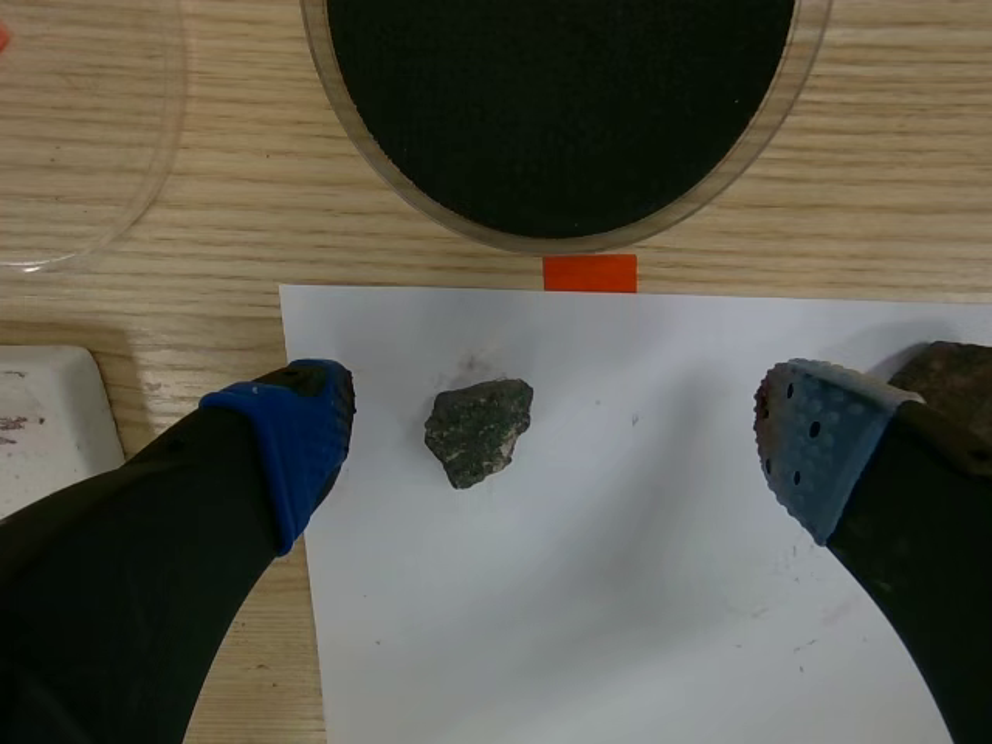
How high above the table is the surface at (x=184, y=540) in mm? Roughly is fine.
It's 69mm up.

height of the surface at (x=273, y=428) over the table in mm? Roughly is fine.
It's 47mm up.

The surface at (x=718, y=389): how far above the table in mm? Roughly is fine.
Its height is 0mm.

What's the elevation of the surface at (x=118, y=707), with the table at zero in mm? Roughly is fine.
It's 85mm up.

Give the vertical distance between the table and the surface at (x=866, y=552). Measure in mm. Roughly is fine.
It's 54mm up.

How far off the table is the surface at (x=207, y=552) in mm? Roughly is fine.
Its height is 65mm.

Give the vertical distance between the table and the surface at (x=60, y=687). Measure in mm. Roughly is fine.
Its height is 91mm.

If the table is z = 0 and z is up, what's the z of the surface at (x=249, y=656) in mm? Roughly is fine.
It's 0mm up.

